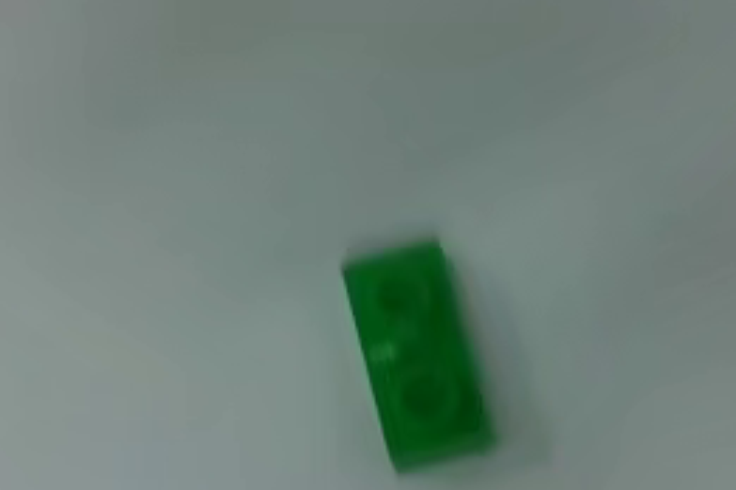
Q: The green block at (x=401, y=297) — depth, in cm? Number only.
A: 25.3
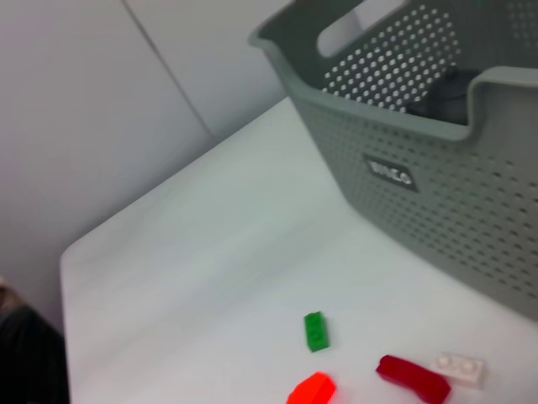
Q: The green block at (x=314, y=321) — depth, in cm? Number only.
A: 41.5
